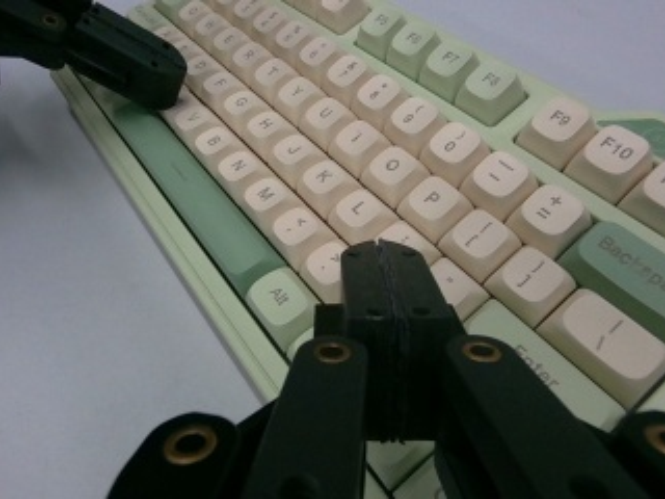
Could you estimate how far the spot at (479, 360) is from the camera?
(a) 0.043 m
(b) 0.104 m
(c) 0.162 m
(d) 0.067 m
(d)

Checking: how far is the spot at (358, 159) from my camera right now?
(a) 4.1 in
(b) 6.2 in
(b)

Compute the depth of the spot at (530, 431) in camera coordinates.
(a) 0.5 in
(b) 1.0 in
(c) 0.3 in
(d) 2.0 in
(d)

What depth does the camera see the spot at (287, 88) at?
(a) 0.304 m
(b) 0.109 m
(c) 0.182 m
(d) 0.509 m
(c)

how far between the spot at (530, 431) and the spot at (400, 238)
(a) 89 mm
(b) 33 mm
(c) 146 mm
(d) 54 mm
(a)

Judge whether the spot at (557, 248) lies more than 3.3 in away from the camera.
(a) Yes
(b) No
(a)

